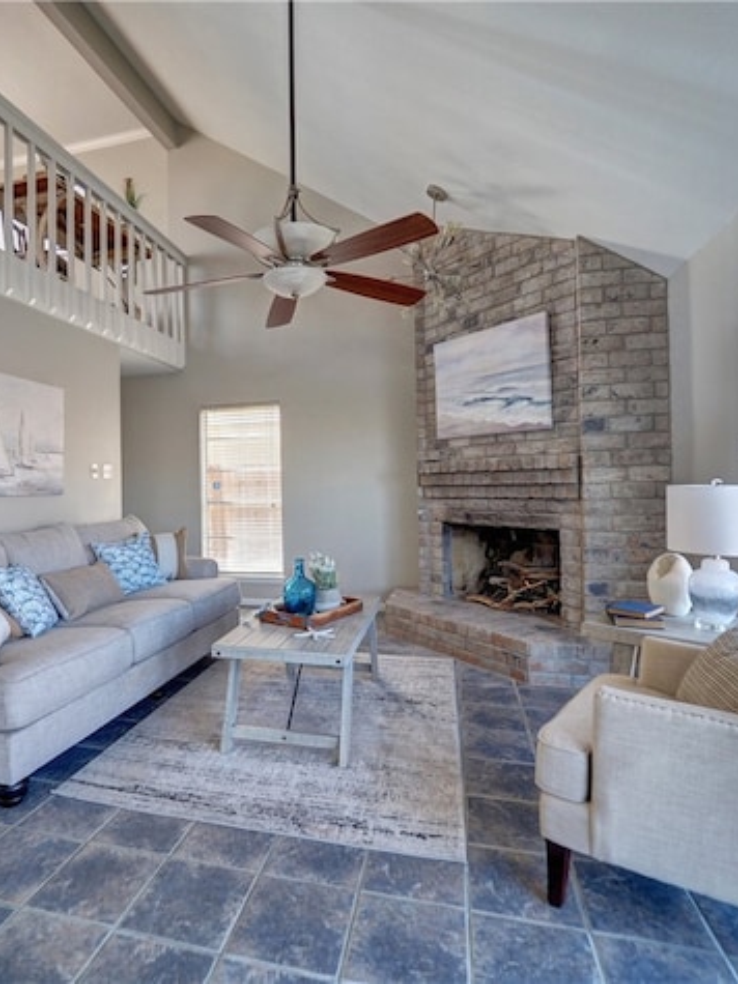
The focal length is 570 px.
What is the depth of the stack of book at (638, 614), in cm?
242.4
